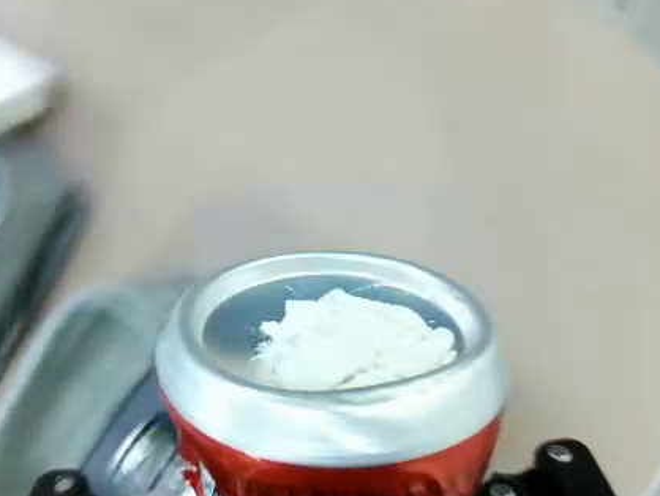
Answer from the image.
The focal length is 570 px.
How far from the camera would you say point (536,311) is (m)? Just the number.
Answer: 0.360
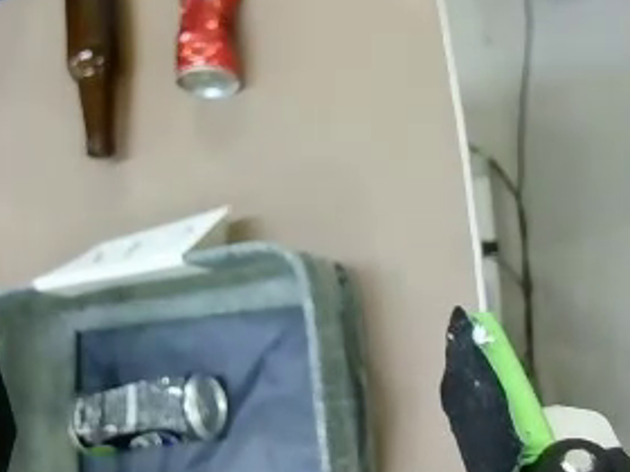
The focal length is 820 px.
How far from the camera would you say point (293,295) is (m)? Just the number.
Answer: 0.599
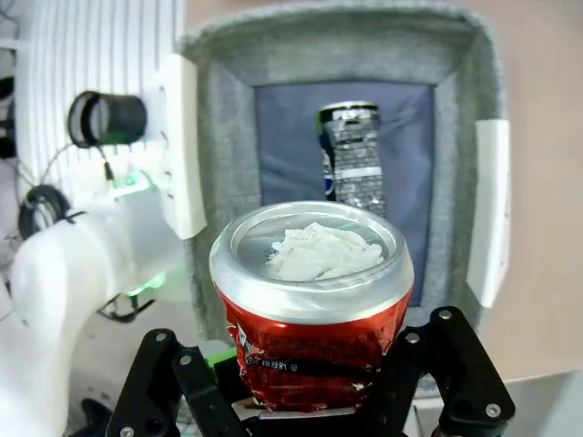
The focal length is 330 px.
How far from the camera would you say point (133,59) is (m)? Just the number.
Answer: 0.438
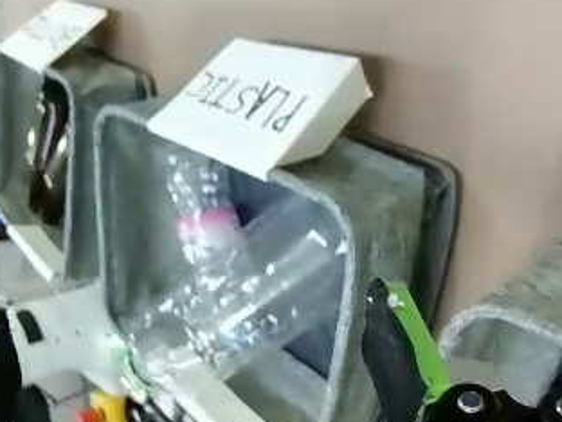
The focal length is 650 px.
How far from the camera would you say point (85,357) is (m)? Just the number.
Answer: 0.890
